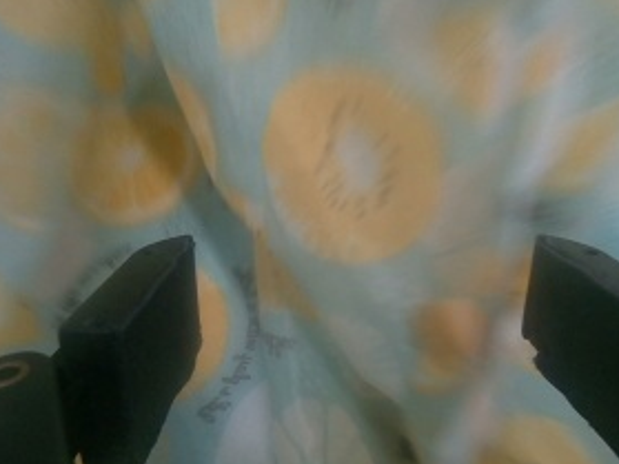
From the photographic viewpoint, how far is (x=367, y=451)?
5.22 inches

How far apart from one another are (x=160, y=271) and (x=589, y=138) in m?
0.157

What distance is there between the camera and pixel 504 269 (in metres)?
0.152

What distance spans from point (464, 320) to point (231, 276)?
75 mm

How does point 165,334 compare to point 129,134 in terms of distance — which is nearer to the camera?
point 165,334

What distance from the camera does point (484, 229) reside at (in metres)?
0.156

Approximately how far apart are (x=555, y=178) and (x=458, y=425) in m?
0.090

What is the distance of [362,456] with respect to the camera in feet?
0.434

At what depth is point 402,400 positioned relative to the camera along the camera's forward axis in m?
0.136

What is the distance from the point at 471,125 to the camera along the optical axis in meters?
0.169

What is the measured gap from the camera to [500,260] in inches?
6.02

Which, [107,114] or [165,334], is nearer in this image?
[165,334]

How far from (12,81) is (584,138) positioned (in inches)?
8.09

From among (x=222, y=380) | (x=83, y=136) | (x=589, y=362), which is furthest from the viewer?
(x=83, y=136)

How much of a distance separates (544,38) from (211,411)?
7.10 inches

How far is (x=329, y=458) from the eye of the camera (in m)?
0.133

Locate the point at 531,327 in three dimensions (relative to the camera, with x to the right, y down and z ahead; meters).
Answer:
(0.044, 0.019, 0.094)

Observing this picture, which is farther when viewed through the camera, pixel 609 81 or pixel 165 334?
pixel 609 81

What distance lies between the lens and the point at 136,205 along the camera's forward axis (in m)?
0.170

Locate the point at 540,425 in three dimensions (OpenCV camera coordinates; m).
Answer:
(0.065, 0.054, 0.133)

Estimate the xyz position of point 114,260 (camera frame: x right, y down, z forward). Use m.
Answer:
(-0.065, 0.010, 0.162)

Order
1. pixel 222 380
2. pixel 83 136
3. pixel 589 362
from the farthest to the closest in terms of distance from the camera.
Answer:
pixel 83 136, pixel 222 380, pixel 589 362

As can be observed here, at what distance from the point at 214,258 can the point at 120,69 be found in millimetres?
83
